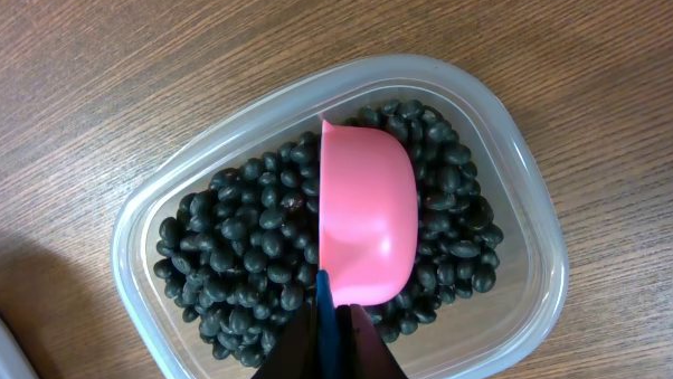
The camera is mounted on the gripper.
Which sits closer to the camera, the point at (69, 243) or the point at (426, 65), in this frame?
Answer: point at (426, 65)
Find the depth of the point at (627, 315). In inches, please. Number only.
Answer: 7.3
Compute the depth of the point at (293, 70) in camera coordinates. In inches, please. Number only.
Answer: 7.5
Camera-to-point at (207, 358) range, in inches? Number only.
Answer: 6.3
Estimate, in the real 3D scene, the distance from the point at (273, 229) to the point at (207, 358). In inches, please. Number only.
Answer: 2.7
